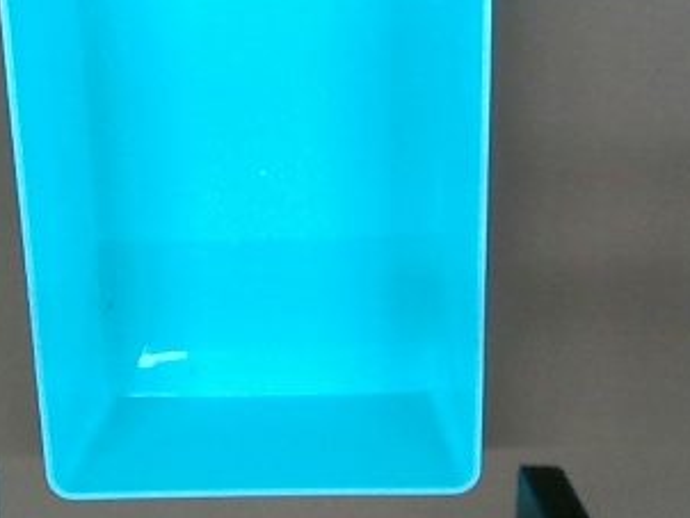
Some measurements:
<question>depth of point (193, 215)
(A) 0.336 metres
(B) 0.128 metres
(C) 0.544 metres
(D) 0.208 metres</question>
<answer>C</answer>
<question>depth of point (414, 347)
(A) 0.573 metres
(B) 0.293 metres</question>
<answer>A</answer>
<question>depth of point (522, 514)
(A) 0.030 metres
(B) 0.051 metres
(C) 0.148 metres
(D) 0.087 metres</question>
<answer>C</answer>
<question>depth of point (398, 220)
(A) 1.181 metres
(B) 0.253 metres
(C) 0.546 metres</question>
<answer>C</answer>
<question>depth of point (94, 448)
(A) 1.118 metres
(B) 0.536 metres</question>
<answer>B</answer>
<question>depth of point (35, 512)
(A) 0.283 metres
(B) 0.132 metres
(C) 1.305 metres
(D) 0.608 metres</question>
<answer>D</answer>
